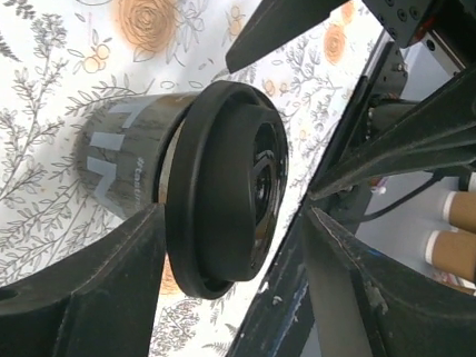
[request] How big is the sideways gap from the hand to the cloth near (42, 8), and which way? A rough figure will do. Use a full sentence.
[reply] Compared with the fingertips, the cloth sits off to the side by 97mm to the left.
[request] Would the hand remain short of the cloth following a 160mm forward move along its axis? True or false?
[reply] false
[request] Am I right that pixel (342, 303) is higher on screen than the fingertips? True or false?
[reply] False.
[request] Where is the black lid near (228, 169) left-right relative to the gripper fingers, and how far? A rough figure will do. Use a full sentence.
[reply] The left/right displacement of the black lid near (228, 169) relative to the tool tip is 2mm to the left.
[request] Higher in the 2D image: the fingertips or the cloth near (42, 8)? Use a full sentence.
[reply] The cloth near (42, 8) is higher in the 2D image.
